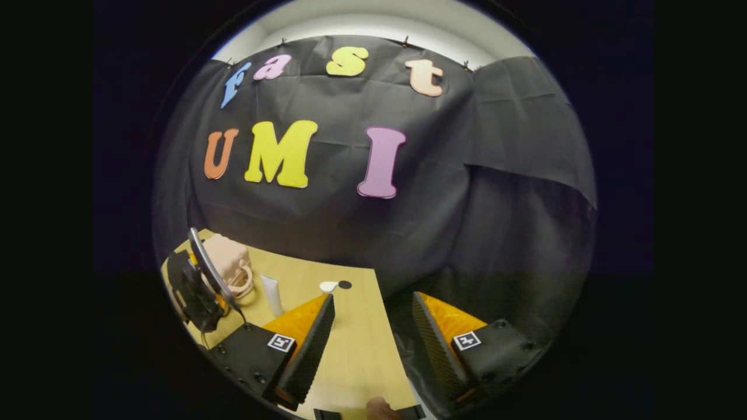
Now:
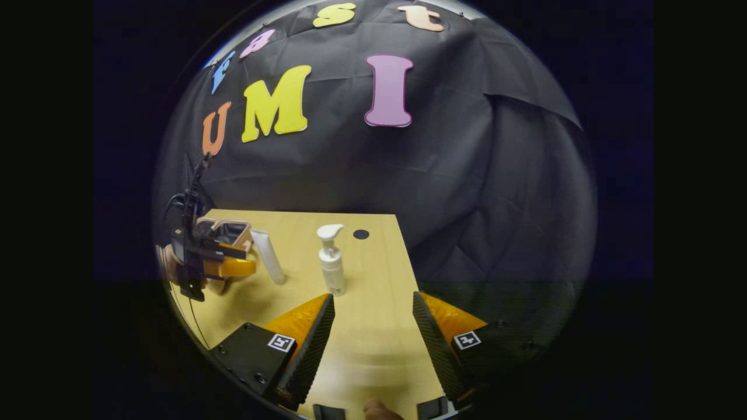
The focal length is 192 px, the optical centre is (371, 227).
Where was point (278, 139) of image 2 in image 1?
[279, 189]
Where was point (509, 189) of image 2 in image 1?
[477, 249]
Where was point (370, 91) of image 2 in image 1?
[365, 163]
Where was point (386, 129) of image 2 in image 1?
[374, 198]
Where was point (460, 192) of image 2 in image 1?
[432, 252]
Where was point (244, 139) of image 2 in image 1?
[247, 177]
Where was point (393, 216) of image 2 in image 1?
[372, 270]
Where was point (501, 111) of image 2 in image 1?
[477, 180]
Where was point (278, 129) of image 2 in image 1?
[280, 180]
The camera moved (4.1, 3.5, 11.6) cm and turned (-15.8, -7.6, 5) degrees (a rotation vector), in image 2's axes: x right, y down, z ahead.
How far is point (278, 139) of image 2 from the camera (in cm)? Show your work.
In image 1: (279, 189)
Lens distortion: too large to triangulate
Estimated depth ≈ 61.5 cm
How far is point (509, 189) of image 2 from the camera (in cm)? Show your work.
In image 1: (477, 249)
Lens distortion: too large to triangulate
Estimated depth ≈ 66.3 cm
